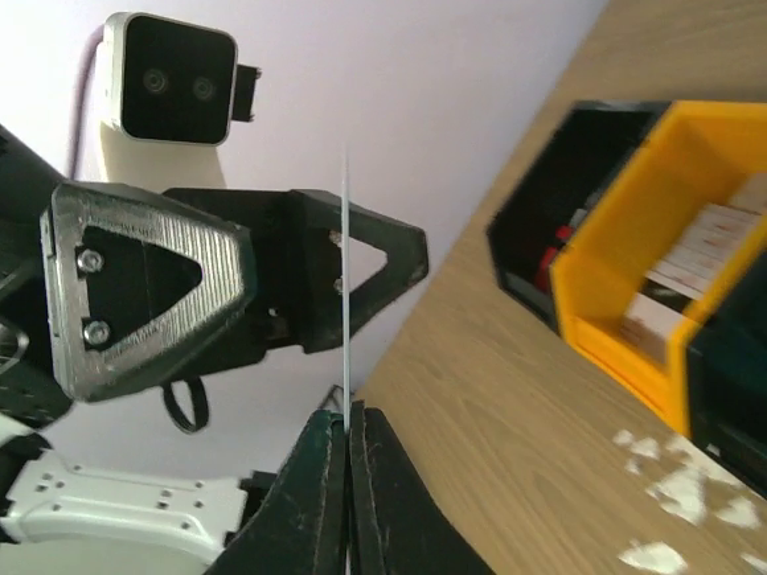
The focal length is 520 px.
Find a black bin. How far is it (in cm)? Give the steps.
Pixel: (598, 138)
Opposite edges: (514, 296), (609, 102)
Apparent span = √((609 - 514)² + (296 - 102)²) = 216 px
Actual span ≈ 18.0 cm
Depth = focal length × actual span / apparent span = 520 × 18.0 / 216 = 43.3 cm
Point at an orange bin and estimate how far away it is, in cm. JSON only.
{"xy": [704, 148], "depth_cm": 34.9}
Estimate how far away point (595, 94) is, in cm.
58.4
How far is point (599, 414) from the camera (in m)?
0.370
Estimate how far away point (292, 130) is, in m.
0.677
